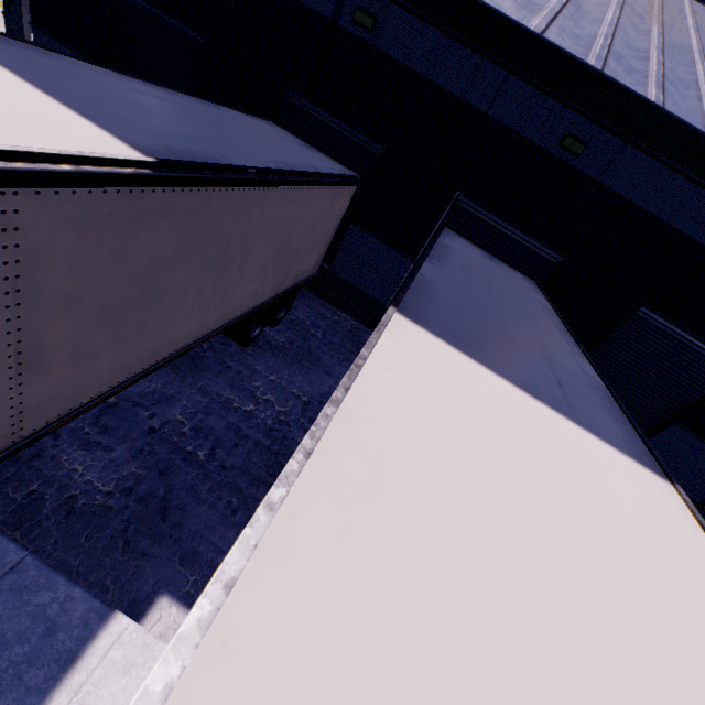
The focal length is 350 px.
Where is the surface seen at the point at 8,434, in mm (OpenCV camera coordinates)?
(-3113, 742, 3188)

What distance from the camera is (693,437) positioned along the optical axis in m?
9.25

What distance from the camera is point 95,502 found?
455 cm

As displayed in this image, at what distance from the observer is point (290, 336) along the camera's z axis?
927 centimetres

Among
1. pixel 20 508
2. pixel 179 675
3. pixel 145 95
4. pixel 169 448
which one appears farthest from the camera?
pixel 169 448

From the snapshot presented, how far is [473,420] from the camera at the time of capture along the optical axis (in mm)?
2123

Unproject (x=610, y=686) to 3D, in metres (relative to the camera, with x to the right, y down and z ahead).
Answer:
(0.87, 1.13, 1.19)

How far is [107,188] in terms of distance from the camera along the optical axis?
8.83 ft

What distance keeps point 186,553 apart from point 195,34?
1151 centimetres

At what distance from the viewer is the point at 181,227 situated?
3701 mm

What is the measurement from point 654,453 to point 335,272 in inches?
336

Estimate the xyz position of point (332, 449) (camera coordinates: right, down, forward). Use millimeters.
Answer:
(-82, 392, 1417)

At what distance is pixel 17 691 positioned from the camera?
2.92 meters

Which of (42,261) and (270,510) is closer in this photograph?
(270,510)

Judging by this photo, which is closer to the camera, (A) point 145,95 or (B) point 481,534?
(B) point 481,534

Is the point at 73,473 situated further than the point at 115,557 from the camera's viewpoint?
Yes

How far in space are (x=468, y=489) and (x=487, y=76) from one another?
340 inches

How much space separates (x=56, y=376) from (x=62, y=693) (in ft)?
8.94

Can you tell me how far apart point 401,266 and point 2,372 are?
27.4ft

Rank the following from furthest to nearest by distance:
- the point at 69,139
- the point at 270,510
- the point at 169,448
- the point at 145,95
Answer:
1. the point at 169,448
2. the point at 145,95
3. the point at 69,139
4. the point at 270,510

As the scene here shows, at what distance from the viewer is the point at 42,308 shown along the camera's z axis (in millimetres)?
2775

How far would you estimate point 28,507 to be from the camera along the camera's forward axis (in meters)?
4.21

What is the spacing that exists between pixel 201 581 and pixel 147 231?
417 centimetres
